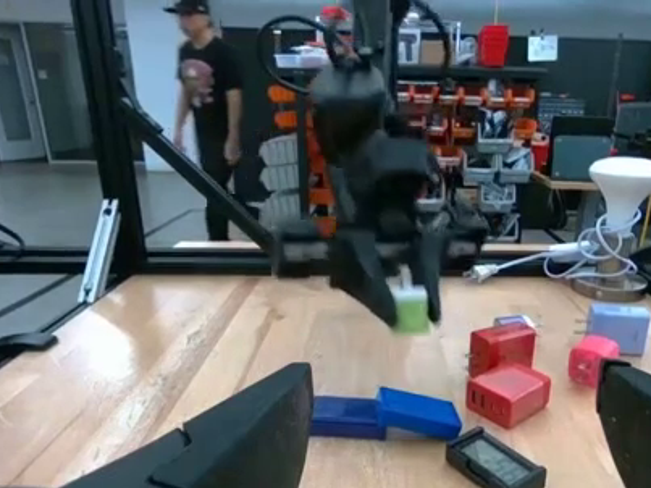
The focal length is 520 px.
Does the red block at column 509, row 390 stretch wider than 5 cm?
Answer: yes
